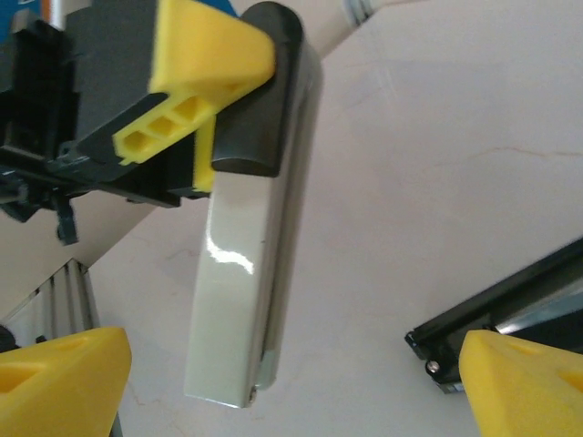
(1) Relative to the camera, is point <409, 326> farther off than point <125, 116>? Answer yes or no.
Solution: Yes.
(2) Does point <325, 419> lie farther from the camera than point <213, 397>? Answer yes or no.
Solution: Yes.
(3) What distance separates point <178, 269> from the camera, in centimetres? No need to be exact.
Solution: The camera sees point <178, 269> at a depth of 43 cm.
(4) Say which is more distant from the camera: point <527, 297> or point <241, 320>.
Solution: Of point <527, 297> and point <241, 320>, the more remote from the camera is point <527, 297>.
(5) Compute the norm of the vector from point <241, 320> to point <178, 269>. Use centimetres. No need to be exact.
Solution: Point <178, 269> lies at a distance from point <241, 320> of about 34 cm.
